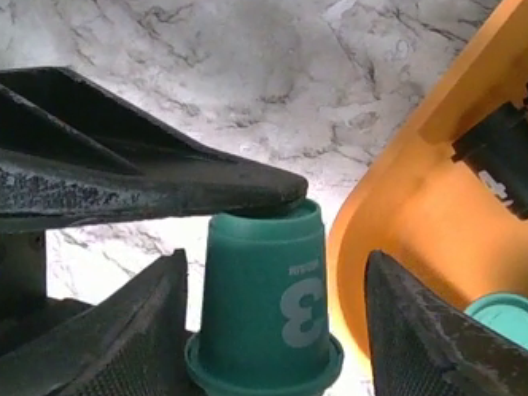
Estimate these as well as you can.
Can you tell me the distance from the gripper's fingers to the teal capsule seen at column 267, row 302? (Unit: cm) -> 2.0 centimeters.
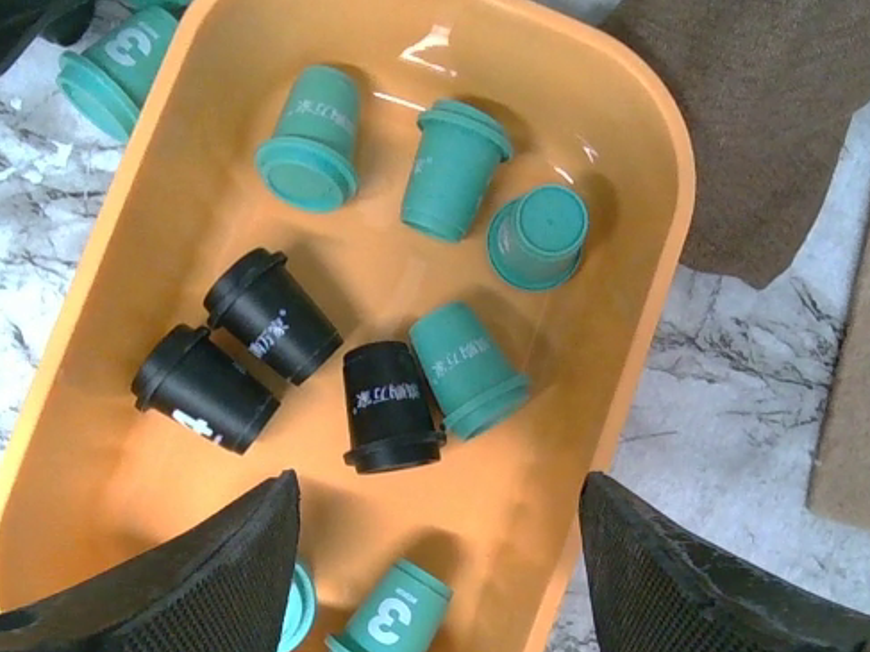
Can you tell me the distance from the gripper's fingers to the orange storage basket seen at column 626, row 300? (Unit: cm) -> 11.4 centimeters.
